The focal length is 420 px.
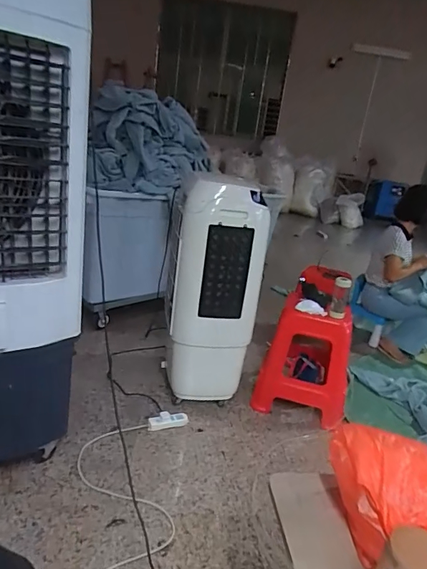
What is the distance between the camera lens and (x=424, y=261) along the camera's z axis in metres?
2.51

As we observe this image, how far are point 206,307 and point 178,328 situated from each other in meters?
0.15

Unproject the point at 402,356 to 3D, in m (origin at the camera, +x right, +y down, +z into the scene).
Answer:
(1.186, 0.451, 2.604)

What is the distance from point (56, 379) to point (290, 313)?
1.01 metres

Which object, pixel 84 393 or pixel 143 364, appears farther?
pixel 143 364

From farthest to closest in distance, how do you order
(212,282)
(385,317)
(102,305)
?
(385,317)
(102,305)
(212,282)

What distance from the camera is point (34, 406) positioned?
1.30 meters

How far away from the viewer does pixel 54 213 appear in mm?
1167

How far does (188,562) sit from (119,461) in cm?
43.7

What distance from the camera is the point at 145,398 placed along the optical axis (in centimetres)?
183.5

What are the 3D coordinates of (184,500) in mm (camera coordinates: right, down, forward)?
(-98, 726, 1398)

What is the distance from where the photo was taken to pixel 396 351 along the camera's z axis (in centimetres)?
270.3

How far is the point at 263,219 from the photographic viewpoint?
63.19 inches

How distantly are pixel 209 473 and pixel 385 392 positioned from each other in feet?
3.64

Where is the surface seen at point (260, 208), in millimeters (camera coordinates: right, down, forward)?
(183, -294, 1620)

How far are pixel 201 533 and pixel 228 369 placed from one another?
627 mm

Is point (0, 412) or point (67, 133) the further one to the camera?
point (0, 412)

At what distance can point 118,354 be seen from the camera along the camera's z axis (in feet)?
7.12

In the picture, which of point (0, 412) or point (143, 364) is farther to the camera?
point (143, 364)

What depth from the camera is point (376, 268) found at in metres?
2.51

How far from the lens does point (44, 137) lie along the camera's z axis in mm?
1087

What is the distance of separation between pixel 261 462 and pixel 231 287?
68.2 centimetres

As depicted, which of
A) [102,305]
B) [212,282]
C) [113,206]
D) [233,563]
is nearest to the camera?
[233,563]
